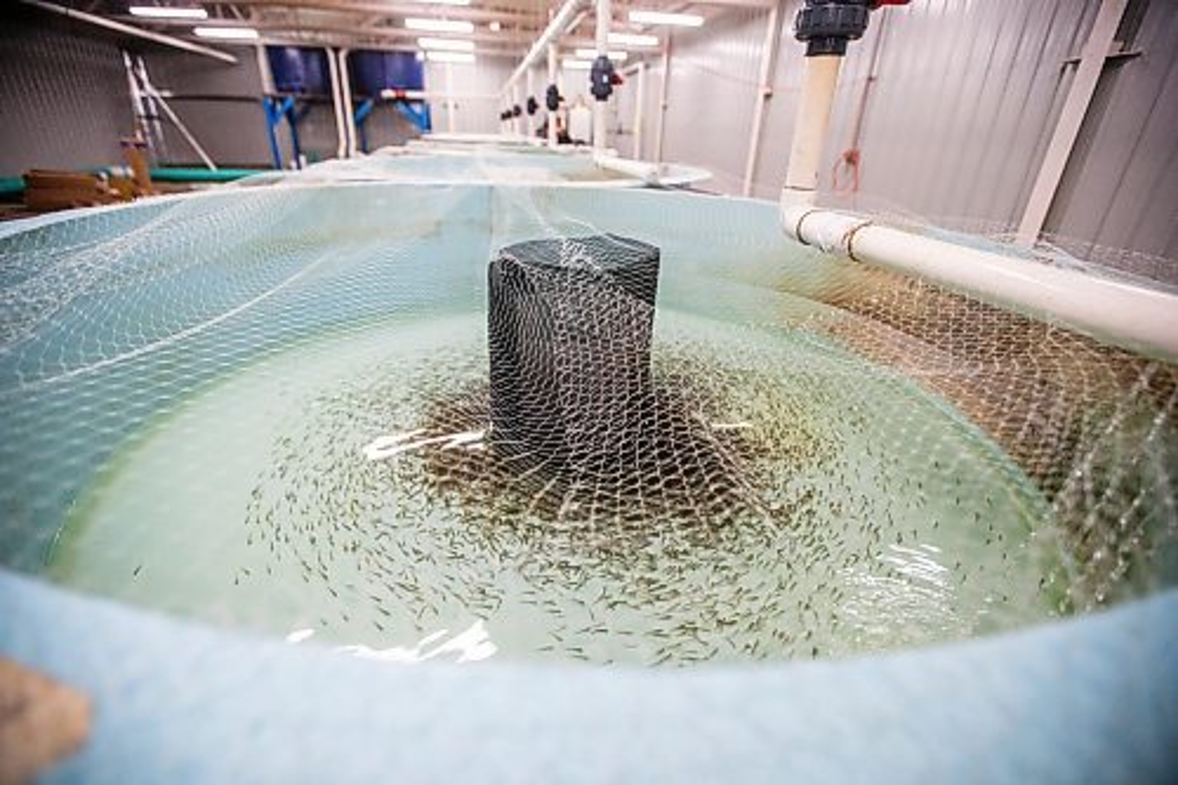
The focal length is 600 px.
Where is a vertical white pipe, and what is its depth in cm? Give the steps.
Position in the image: (811, 128)
Edge pixels: (795, 203), (825, 55)
Apparent span = √((825 - 795)² + (203 - 55)²) = 151 px
Physical span ≈ 37.1 cm
Distance = focal length × physical span / apparent span = 600 × 37.1 / 151 = 147.4 cm
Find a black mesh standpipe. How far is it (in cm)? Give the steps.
Position in the image: (568, 350)
Edge pixels: (550, 472), (587, 239)
Apparent span = √((587 - 550)² + (472 - 239)²) = 236 px
Physical span ≈ 54.4 cm
Distance = focal length × physical span / apparent span = 600 × 54.4 / 236 = 138.3 cm
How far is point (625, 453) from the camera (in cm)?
136.9
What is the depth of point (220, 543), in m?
1.23
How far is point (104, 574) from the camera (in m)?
1.18
